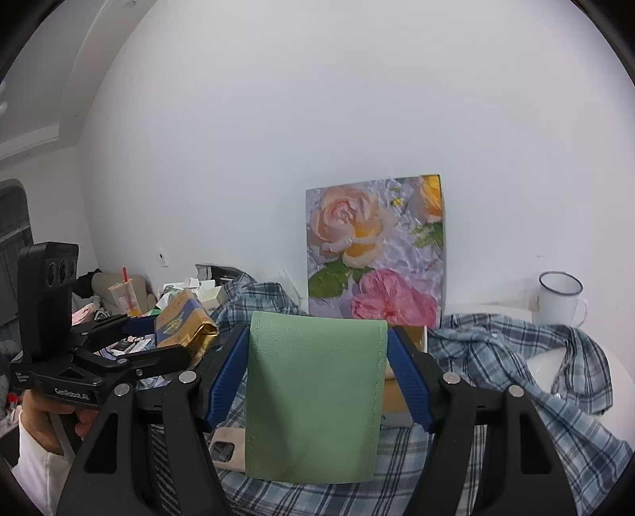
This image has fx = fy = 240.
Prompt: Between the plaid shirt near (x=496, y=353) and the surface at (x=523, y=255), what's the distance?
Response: I get 0.266 m.

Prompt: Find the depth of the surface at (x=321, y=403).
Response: It's about 0.101 m away.

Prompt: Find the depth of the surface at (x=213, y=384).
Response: The depth is 0.071 m.

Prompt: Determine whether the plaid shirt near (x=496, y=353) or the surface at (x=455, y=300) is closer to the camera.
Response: The nearer one is the plaid shirt near (x=496, y=353).

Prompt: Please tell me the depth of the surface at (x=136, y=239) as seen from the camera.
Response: Its depth is about 1.126 m.

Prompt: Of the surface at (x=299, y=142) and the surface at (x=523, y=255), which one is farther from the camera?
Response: The farther one is the surface at (x=299, y=142).

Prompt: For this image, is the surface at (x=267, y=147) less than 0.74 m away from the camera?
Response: Yes

